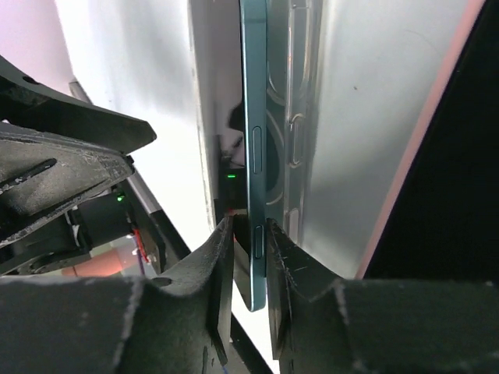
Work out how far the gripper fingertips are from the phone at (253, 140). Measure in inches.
2in.
